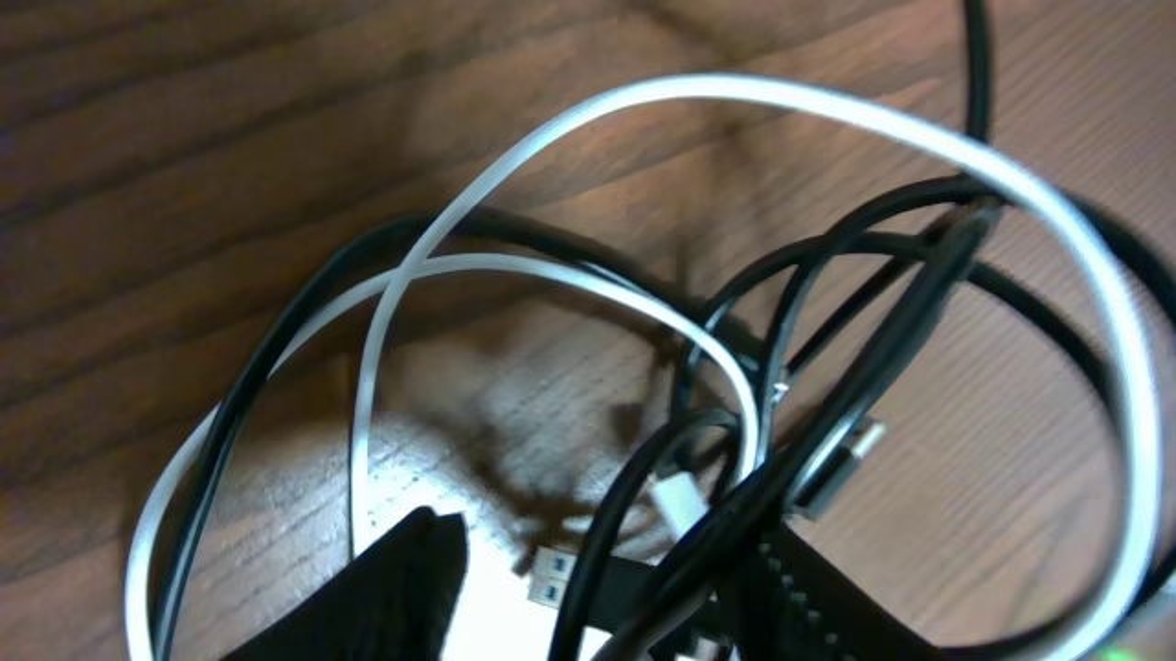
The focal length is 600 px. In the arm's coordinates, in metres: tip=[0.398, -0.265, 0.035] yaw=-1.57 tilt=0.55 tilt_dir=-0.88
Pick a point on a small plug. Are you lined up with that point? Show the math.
Small plug: pixel (550, 573)
Going straight down, the gripper lands at: (508, 463)
Gap right in the picture: about 0.010 m
Gap up in the picture: about -0.027 m
Picture right, in the arm's axes = (cos(yaw), sin(yaw)) = (cos(-1.57), sin(-1.57)) = (0.001, -1.000)
Picture up, in the arm's axes = (-sin(yaw), cos(yaw)) = (1.000, 0.001)
Move = gap right * picture right + gap up * picture up = 0.010 * (0.001, -1.000) + (-0.027) * (1.000, 0.001) = (-0.027, -0.010) m
Target = tip + move = (0.398, -0.265) + (-0.027, -0.010) = (0.371, -0.275) m
Length of the move = sqrt((-0.027)^2 + (-0.010)^2) = 0.029 m
Lined up (within 0.02 m)? 0.029 >= 0.02, so no
